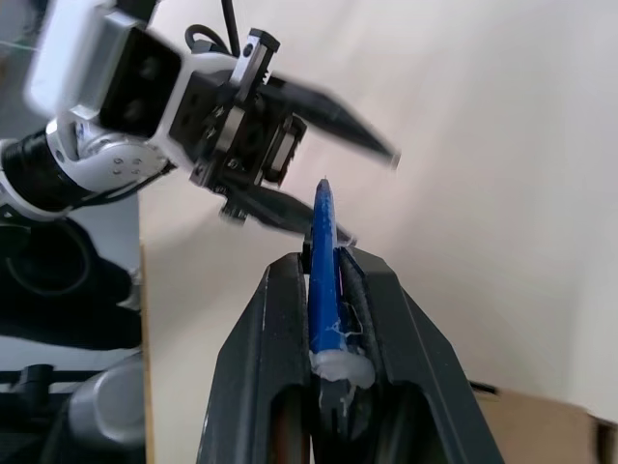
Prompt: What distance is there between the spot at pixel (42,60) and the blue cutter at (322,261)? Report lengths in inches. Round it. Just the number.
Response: 5

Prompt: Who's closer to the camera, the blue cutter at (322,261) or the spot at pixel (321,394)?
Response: spot at pixel (321,394)

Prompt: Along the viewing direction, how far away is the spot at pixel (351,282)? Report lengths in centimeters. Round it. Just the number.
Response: 8

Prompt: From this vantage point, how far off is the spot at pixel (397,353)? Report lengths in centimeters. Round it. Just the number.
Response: 6

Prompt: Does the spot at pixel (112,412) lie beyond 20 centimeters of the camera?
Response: yes

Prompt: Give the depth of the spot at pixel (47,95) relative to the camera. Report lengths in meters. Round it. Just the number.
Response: 0.13

